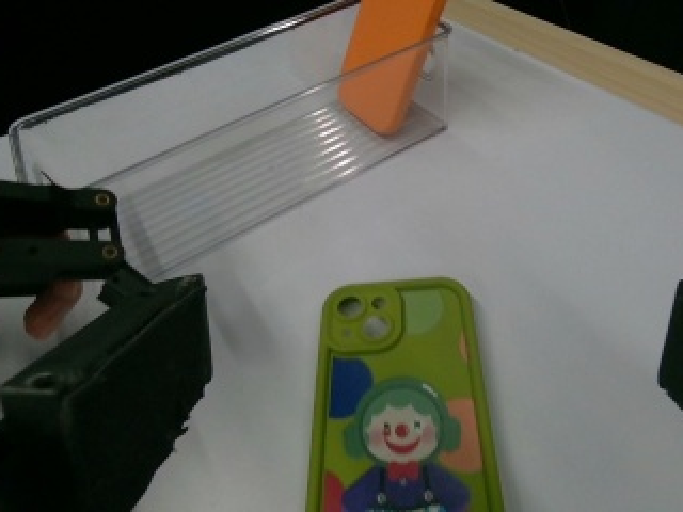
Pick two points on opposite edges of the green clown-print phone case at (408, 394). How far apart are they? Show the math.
Real size ≈ 7.3 cm
Edges: (316, 394), (483, 394)
Apparent size = 483 - 316 = 167 px
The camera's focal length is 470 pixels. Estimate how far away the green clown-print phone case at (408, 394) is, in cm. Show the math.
Depth = focal length · real size / apparent size = 470 · 7.3 / 167 = 20.5 cm
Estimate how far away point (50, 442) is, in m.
0.055
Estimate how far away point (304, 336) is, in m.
0.242
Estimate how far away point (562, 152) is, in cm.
31.3
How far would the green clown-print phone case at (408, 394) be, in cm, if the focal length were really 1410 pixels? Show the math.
Depth = focal length · real size / apparent size = 1410 · 7.3 / 167 = 61.6 cm
